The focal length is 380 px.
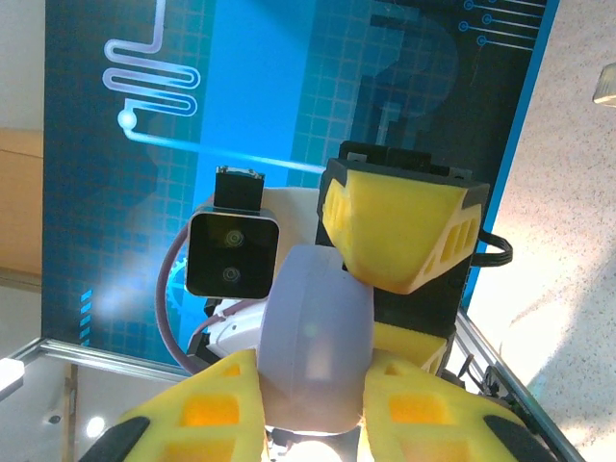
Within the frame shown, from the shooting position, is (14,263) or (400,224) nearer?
(400,224)

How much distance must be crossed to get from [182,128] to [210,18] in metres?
0.219

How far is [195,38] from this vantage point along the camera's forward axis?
0.739m

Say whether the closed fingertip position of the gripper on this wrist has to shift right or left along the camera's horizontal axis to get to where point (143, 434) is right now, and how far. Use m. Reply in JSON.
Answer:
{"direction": "left", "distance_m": 0.027}

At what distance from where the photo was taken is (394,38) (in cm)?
70.8

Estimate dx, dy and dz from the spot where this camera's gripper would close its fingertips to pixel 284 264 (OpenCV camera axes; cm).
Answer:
(-0.8, -2.7, 0.5)

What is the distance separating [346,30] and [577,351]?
640 mm

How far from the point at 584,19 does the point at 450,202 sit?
2.100 ft

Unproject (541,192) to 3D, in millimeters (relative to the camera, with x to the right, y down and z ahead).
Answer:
(348, -63, 560)

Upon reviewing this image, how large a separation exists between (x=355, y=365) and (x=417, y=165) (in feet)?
0.355

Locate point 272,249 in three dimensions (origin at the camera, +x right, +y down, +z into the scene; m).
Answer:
(-0.017, 0.007, 0.177)

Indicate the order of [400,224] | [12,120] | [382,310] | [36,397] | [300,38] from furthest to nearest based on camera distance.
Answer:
[36,397] → [12,120] → [300,38] → [382,310] → [400,224]

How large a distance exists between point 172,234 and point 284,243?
0.711 metres

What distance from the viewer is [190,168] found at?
79.7cm

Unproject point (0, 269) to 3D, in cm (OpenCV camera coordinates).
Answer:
(-162.1, 18.4, 195.6)

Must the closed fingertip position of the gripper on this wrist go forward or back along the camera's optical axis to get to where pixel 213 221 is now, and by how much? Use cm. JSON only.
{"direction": "forward", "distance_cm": 7.5}

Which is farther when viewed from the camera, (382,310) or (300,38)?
(300,38)

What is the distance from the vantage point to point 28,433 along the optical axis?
265.6 centimetres

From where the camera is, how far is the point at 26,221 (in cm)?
190.5

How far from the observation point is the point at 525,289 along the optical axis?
21.82 inches

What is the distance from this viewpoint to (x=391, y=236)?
9.6 centimetres

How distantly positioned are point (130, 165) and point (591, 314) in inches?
33.05

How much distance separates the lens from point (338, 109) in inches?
29.23

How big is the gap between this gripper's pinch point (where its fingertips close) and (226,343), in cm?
31.1

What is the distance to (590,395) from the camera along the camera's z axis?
393 mm

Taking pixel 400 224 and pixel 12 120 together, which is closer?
pixel 400 224

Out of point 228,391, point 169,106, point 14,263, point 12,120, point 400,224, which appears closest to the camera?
point 228,391
